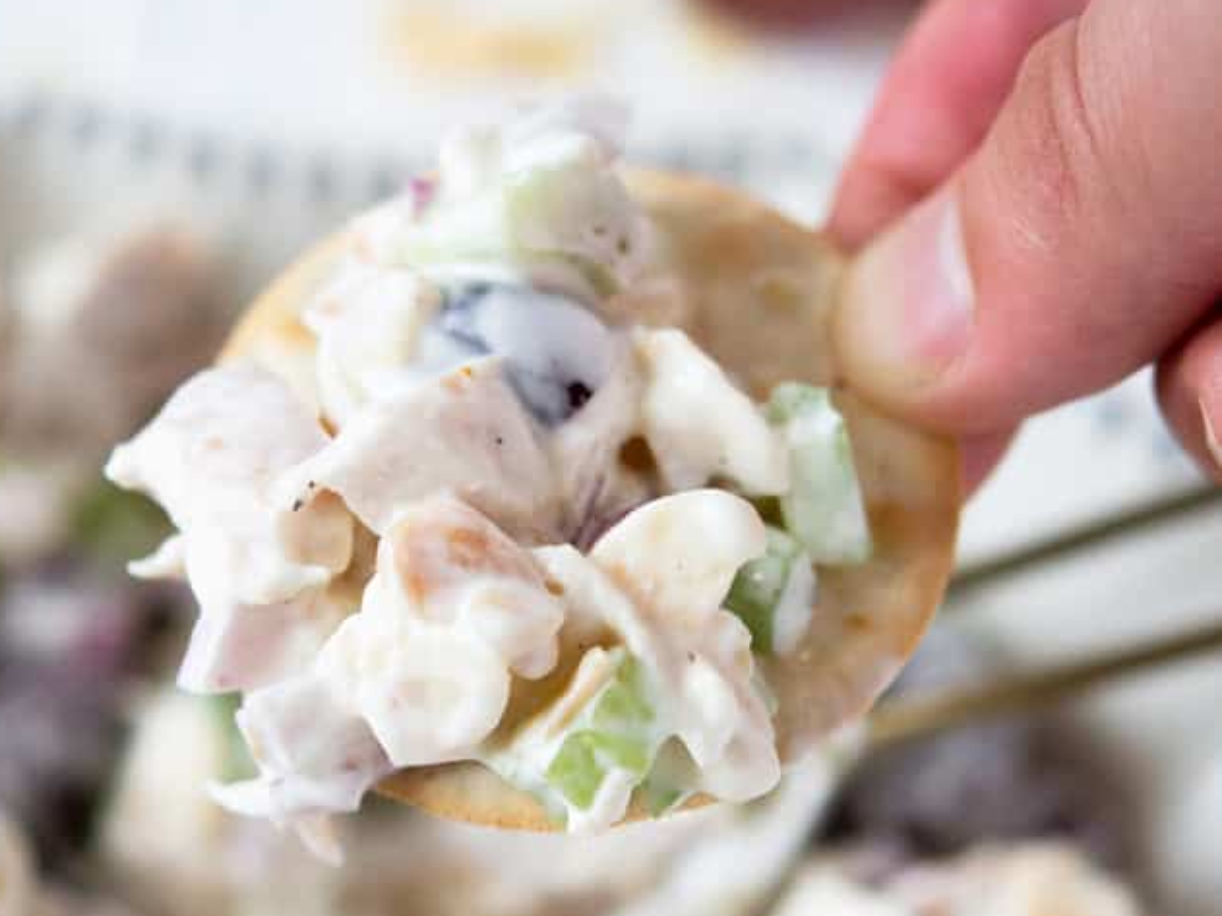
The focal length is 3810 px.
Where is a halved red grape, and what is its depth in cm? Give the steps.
Location: (49, 696)
Endpoints: (39, 853), (70, 564)
Apparent size = √((70 − 39)² + (853 − 564)²) = 291 px
Real size ≈ 2.6 cm
Distance from the camera = focal length × real size ÷ apparent size = 3810 × 2.6 ÷ 291 = 34.0 cm
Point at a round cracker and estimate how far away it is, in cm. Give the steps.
Location: (762, 349)
Endpoints: (349, 225), (922, 626)
Apparent size = √((922 − 349)² + (626 − 225)²) = 699 px
Real size ≈ 4.9 cm
Distance from the camera = focal length × real size ÷ apparent size = 3810 × 4.9 ÷ 699 = 26.7 cm
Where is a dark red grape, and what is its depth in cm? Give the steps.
Location: (980, 775)
Endpoints: (870, 756), (1126, 802)
Apparent size = √((1126 − 870)² + (802 − 756)²) = 260 px
Real size ≈ 2.3 cm
Distance from the camera = focal length × real size ÷ apparent size = 3810 × 2.3 ÷ 260 = 33.7 cm
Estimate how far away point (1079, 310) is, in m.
0.256
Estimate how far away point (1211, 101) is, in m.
0.241
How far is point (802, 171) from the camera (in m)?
0.352
